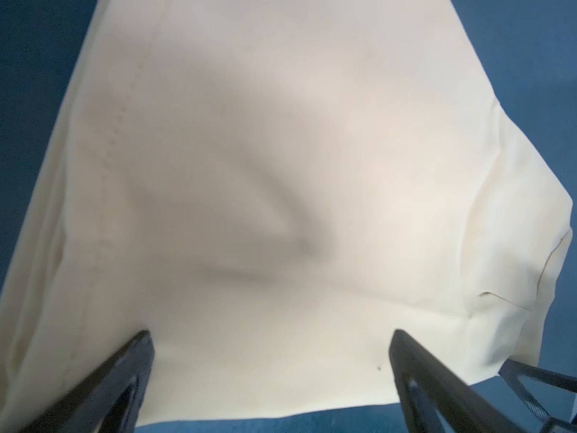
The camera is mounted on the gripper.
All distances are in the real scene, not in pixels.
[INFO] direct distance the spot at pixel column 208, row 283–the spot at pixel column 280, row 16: 0.105 m
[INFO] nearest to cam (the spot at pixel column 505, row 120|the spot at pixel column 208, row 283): the spot at pixel column 208, row 283
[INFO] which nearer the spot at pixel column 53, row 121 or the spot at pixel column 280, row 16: the spot at pixel column 53, row 121
